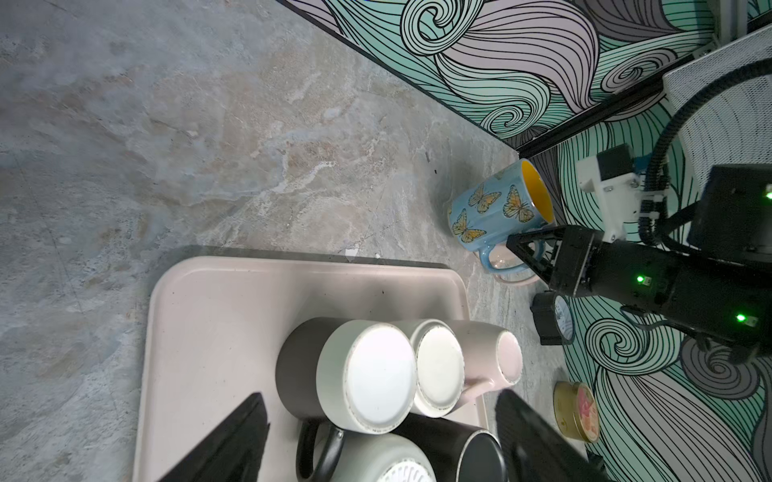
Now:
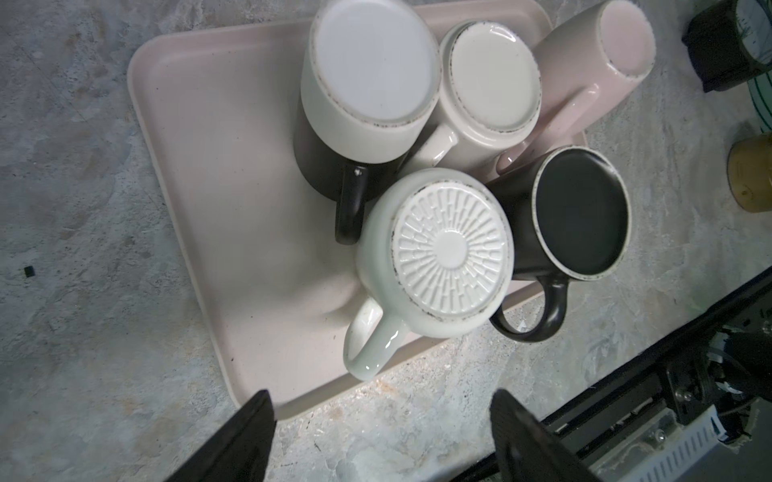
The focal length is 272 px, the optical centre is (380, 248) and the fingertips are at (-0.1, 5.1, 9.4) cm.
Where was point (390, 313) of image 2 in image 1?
out of view
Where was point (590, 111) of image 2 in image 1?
[488, 392]
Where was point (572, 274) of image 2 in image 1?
out of view
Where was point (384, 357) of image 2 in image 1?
out of view
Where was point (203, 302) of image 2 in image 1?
out of view
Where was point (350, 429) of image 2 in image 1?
out of view
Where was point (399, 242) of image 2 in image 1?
out of view
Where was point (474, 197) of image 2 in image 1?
[420, 472]
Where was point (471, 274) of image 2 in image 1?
out of view
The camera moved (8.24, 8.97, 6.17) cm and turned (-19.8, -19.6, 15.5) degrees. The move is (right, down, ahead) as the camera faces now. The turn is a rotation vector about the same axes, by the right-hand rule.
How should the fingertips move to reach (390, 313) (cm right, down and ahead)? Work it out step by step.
In image 1: out of view, so can't triangulate
Depth by eye ≈ 14.6 cm
Right of the camera ≈ 0.5 cm
Down from the camera ≈ 3.3 cm
From the fingertips = (right, down, depth) - fingertips = (0.5, 3.3, 14.6) - (-0.1, 5.1, 9.4) = (0.6, -1.8, 5.2) cm
Between the fingers? no
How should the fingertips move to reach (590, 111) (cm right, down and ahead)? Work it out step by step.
In image 1: (488, 392)
Lens distortion: small, but non-square pixels can throw off triangulation
Depth by eye ≈ 19.3 cm
Right of the camera ≈ 15.0 cm
Down from the camera ≈ -9.1 cm
From the fingertips = (right, down, depth) - fingertips = (15.0, -9.1, 19.3) - (-0.1, 5.1, 9.4) = (15.1, -14.2, 9.9) cm
Between the fingers? no
